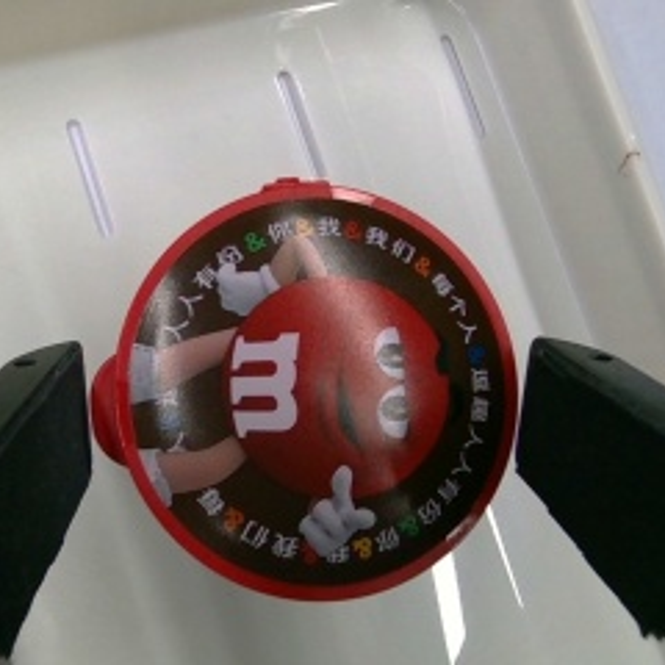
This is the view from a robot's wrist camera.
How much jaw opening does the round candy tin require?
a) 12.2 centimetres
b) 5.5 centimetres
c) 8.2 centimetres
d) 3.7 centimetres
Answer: b)
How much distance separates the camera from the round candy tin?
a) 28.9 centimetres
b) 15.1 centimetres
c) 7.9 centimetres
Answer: c)
